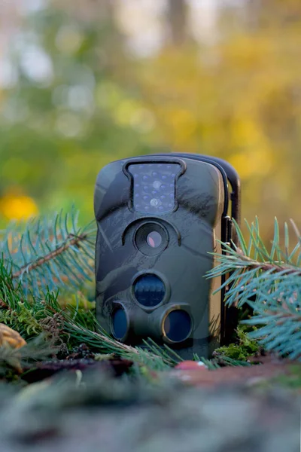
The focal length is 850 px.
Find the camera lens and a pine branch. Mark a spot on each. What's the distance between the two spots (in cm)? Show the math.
Camera lens: at (151, 238), depth ≈ 58.4 cm
Pine branch: at (52, 255), depth ≈ 63.9 cm
Gap across the image ≈ 7.6 cm
Depth gap = 63.9 - 58.4 = 5.5 cm
Total distance = √(gap across the image² + depth gap²) = √(7.6² + 5.5²) = 9.4 cm
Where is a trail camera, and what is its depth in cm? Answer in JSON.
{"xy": [165, 249], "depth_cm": 57.4}
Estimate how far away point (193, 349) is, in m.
0.57
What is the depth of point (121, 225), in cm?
58.9
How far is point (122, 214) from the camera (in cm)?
59.3
